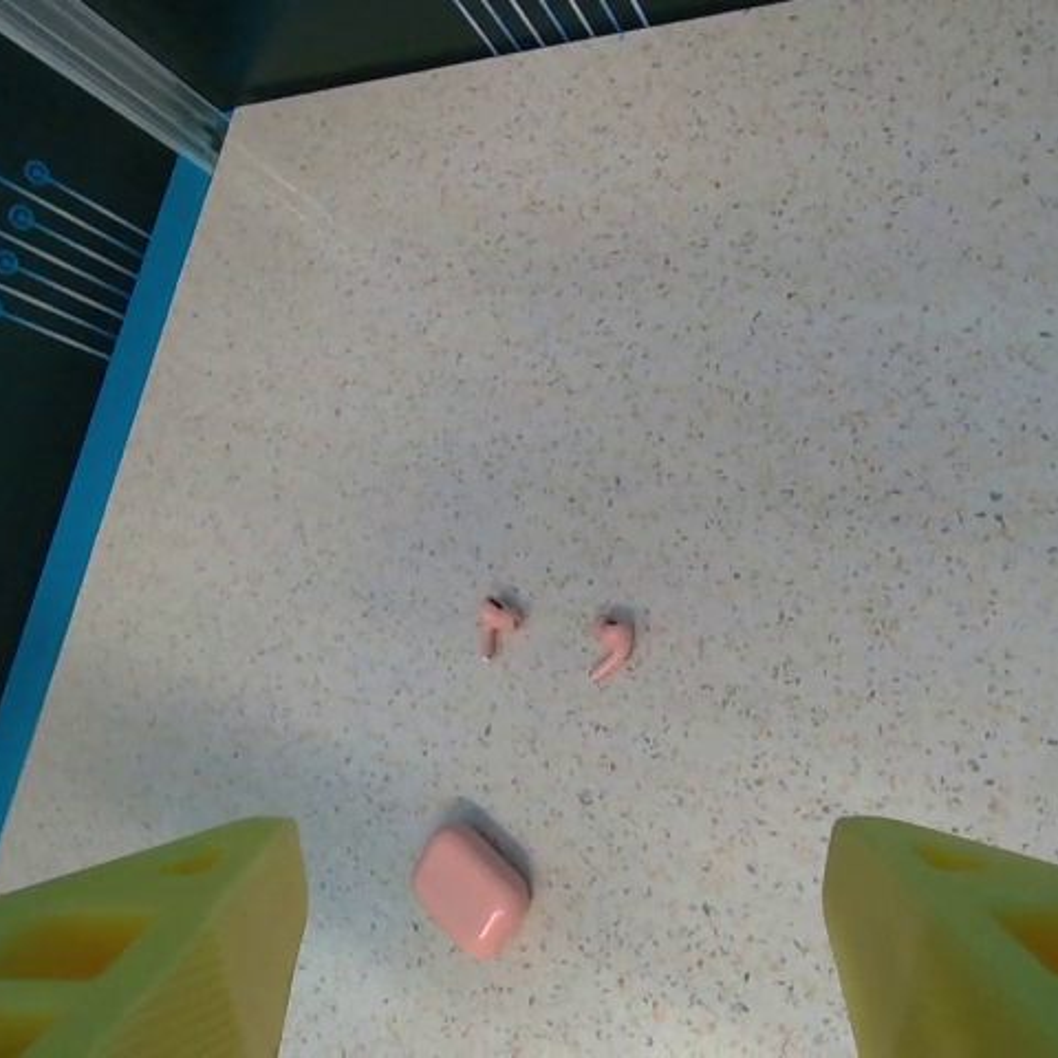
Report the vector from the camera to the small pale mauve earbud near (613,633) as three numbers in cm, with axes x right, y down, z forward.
(3.0, 4.4, 40.0)
